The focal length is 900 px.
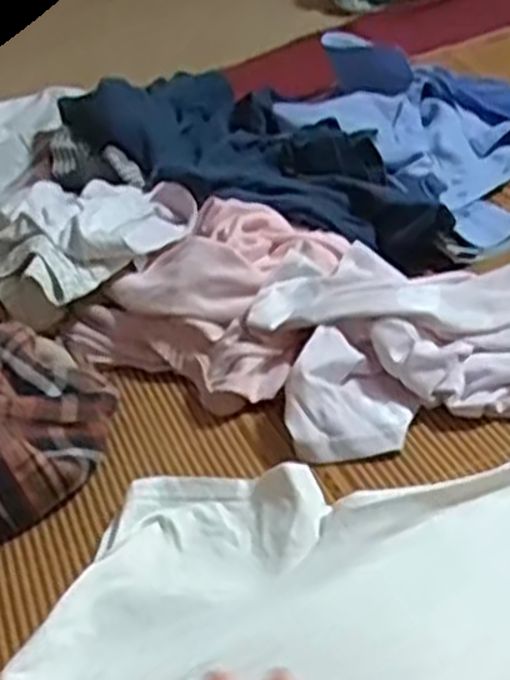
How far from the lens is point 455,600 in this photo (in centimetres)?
51.8

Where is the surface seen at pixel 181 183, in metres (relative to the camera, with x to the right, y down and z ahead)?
(-0.067, -0.149, 0.916)

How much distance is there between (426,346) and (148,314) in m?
0.245

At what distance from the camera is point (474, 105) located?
1092 millimetres

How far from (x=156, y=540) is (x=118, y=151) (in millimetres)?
516

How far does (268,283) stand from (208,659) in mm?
344

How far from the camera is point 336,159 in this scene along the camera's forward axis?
0.956m

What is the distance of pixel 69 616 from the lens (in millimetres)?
544

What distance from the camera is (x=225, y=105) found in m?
1.061

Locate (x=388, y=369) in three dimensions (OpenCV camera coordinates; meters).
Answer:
(0.102, 0.023, 0.683)

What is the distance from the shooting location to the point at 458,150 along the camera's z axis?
1.050 meters

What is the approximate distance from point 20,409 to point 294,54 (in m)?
0.939

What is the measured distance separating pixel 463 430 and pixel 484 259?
0.859ft

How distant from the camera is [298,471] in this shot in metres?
0.596

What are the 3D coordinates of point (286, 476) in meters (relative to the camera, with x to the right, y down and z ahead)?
(0.021, 0.092, 0.594)

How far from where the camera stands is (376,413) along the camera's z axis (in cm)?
65.4

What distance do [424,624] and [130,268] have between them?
456mm

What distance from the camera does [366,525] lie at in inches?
22.24
